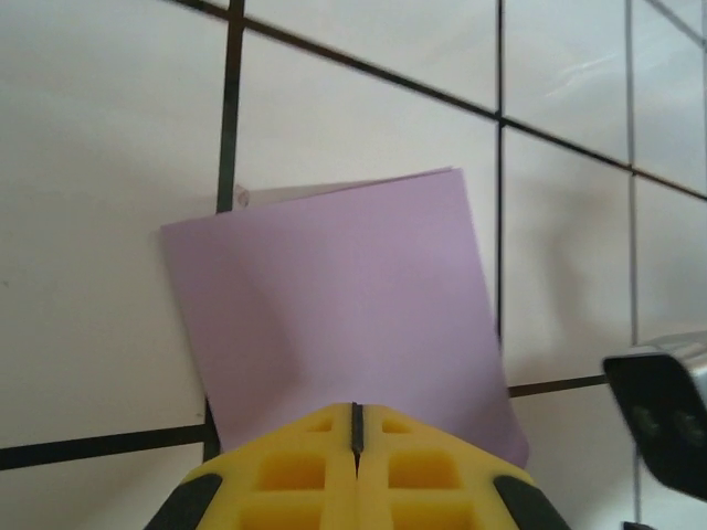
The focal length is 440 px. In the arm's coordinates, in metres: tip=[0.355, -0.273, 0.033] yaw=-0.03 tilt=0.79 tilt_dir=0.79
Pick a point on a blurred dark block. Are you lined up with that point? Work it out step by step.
Blurred dark block: at (663, 420)
Where the gripper would land if it went straight down: (306, 406)
Error right in the picture ~ 0.091 m
Error up in the picture ~ -0.007 m
Picture right, in the arm's axes = (cos(yaw), sin(yaw)) = (cos(-0.03), sin(-0.03)) = (1.000, -0.030)
Picture up, in the arm's axes = (-sin(yaw), cos(yaw)) = (0.030, 1.000)
Move = error right * picture right + error up * picture up = 0.091 * (1.000, -0.030) + (-0.007) * (0.030, 1.000) = (0.091, -0.010) m
New position = tip + move = (0.355, -0.273) + (0.091, -0.010) = (0.446, -0.283) m
Distance to move = sqrt(0.091**2 + (-0.010)**2) = 0.092 m
Lined up (within 0.02 m)? 0.092 >= 0.02, so no
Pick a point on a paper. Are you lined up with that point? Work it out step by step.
Paper: at (331, 309)
Where the gripper would land if it went straight down: (306, 406)
Error right in the picture ~ 0.007 m
Error up in the picture ~ 0.024 m
Picture right, in the arm's axes = (cos(yaw), sin(yaw)) = (cos(-0.03), sin(-0.03)) = (1.000, -0.030)
Picture up, in the arm's axes = (-sin(yaw), cos(yaw)) = (0.030, 1.000)
Move = error right * picture right + error up * picture up = 0.007 * (1.000, -0.030) + 0.024 * (0.030, 1.000) = (0.008, 0.024) m
New position = tip + move = (0.355, -0.273) + (0.008, 0.024) = (0.363, -0.249) m
Distance to move = sqrt(0.008**2 + 0.024**2) = 0.025 m
Lined up (within 0.02 m)? 0.025 >= 0.02, so no
